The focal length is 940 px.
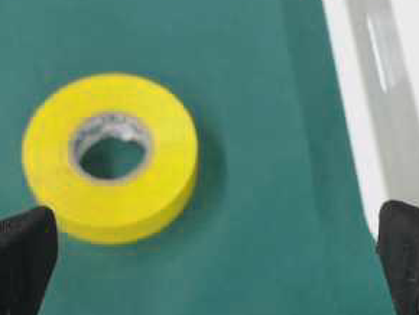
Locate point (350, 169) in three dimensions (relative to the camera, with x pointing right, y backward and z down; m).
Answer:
(0.061, -0.408, 0.005)

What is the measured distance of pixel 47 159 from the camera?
392 millimetres

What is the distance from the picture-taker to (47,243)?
0.492ft

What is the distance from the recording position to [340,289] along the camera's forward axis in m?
0.38

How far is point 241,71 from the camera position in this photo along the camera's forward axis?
1.418 ft

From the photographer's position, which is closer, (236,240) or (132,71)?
(236,240)

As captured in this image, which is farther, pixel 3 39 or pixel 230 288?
pixel 3 39

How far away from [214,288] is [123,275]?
0.04 metres

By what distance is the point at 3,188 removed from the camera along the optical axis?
40.2cm

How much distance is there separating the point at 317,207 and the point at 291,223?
14 millimetres

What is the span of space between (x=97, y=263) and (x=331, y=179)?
106mm

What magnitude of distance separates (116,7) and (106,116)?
0.07m

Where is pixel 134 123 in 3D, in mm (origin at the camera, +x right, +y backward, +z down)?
(-32, -404, -15)

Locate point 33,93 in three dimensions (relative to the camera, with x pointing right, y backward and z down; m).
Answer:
(-0.079, -0.426, -0.029)

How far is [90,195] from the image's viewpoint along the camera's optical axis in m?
0.38

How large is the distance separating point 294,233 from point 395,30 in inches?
4.58

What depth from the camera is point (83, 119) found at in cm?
40.2

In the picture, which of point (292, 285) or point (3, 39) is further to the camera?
point (3, 39)

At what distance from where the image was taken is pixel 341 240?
0.39 metres

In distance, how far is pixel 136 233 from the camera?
0.39 metres

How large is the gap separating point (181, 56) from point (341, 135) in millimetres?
83
